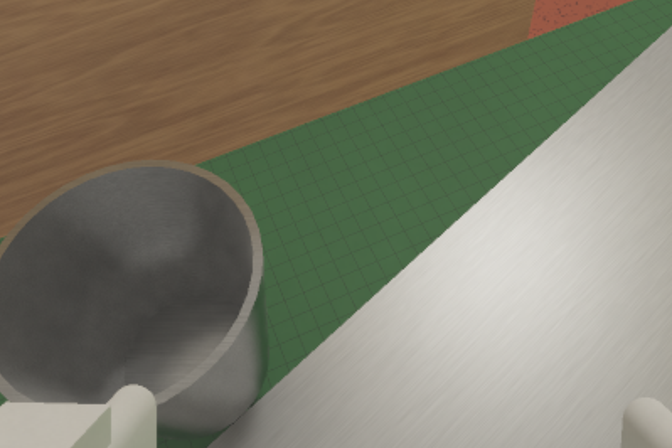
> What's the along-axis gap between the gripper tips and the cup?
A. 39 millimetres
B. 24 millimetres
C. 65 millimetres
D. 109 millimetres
D
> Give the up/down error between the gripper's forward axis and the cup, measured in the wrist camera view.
2 millimetres up.
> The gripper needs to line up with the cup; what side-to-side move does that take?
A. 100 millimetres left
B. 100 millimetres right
A
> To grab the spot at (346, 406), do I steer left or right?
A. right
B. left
B
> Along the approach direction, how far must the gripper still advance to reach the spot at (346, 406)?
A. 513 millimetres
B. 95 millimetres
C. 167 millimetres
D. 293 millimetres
B
